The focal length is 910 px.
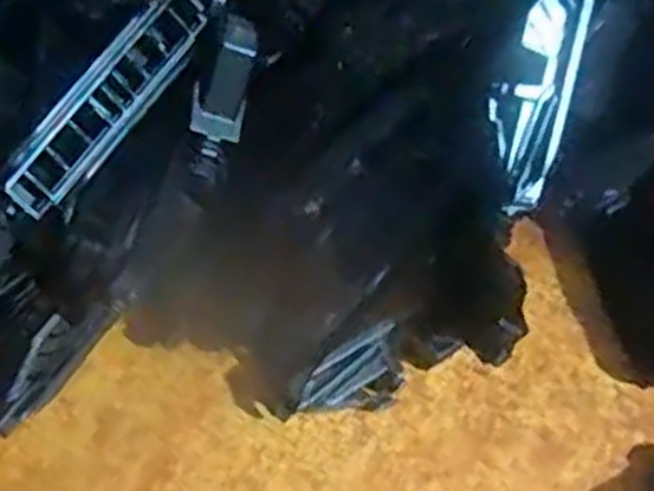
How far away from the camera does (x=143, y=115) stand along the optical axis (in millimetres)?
250

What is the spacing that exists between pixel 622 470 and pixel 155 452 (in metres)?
0.13

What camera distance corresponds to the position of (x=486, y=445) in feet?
0.86

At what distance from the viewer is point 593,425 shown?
0.27 metres

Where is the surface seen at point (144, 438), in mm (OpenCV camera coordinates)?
(-50, 54, 248)

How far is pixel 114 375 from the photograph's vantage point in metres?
0.26

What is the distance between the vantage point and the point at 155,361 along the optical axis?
0.859ft

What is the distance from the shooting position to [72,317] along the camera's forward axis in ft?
0.81

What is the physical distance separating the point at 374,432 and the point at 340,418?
1.0cm

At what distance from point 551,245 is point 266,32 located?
11.6cm

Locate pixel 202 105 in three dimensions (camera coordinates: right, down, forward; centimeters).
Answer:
(-3.5, -3.9, 25.6)

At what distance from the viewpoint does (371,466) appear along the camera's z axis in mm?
253

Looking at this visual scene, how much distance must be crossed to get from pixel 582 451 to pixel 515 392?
25mm

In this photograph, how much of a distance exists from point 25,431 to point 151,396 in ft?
0.12

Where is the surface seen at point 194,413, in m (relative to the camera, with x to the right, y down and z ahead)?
(-0.038, 0.048, 0.255)

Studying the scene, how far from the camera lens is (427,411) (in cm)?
26.5

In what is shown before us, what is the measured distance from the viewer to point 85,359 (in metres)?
0.26
